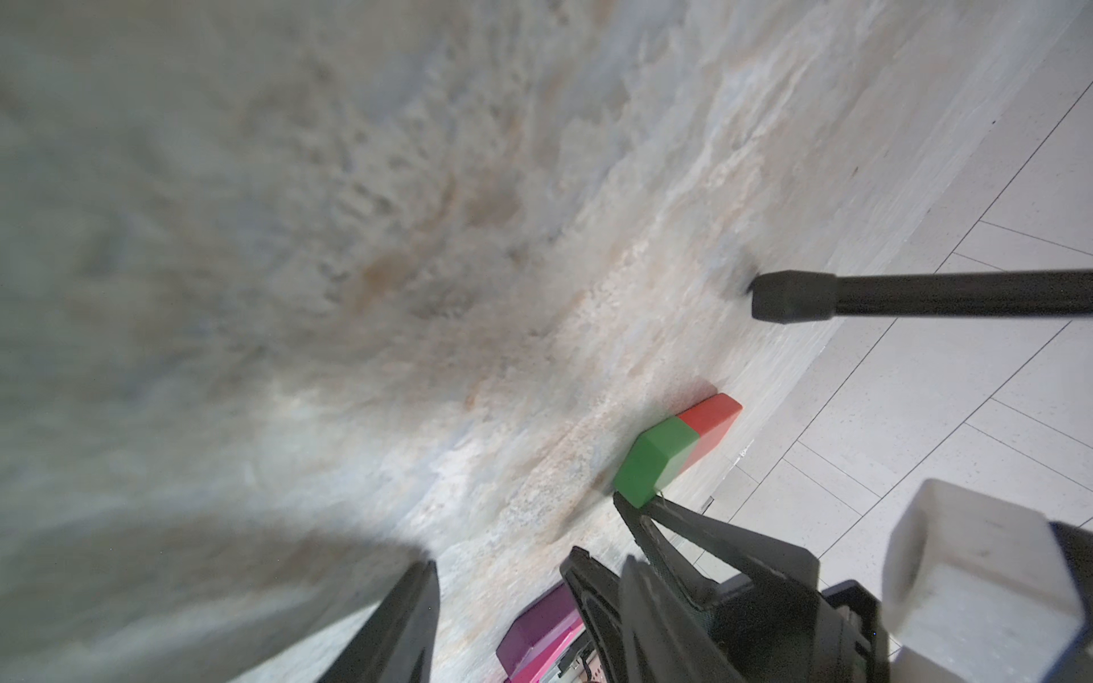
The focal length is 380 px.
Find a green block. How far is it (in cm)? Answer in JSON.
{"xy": [658, 453], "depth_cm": 15.4}
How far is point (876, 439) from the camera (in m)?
0.556
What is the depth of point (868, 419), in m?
0.560
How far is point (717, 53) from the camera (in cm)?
6.4
